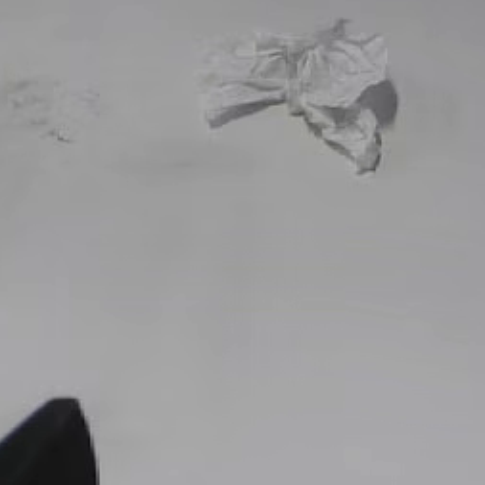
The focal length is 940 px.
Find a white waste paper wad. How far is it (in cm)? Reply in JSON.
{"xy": [326, 69], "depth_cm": 47.4}
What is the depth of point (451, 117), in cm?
47.1
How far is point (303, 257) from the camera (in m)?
0.403
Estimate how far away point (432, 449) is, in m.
0.349
